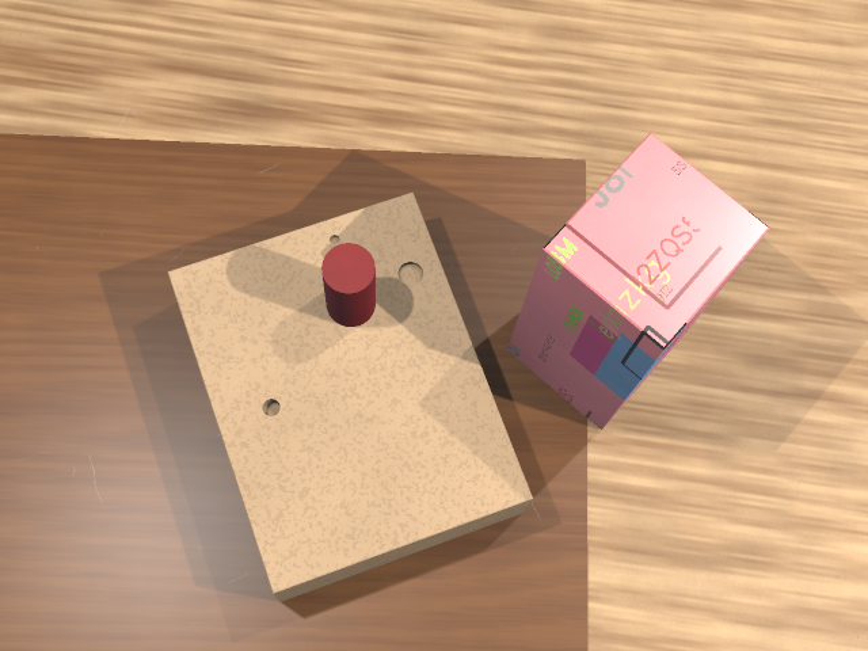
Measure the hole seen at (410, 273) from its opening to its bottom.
3 mm
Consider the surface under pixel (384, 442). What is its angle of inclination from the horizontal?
0°
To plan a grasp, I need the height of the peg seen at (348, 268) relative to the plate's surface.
52 mm
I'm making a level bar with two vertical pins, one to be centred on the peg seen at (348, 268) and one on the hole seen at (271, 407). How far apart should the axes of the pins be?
65 mm
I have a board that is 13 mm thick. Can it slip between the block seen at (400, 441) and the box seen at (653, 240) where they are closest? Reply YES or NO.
YES
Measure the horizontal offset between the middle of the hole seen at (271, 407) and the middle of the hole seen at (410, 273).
96 mm
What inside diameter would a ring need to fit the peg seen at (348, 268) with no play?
24 mm
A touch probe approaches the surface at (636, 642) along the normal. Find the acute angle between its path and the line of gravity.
0°
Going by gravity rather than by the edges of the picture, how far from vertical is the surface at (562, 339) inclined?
0°
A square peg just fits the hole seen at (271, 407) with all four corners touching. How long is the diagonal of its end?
9 mm
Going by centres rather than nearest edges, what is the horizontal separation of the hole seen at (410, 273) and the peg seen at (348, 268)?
33 mm
